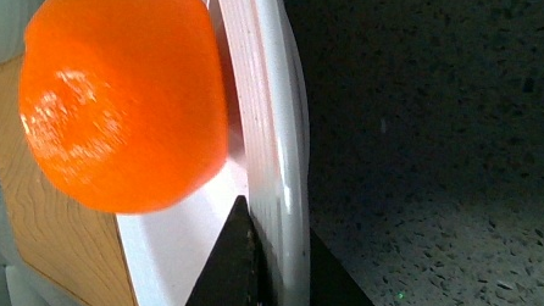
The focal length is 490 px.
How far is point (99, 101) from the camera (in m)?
0.12
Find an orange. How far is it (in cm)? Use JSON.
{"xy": [125, 118], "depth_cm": 11.6}
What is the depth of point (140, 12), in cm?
12.4
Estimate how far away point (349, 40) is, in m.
0.15
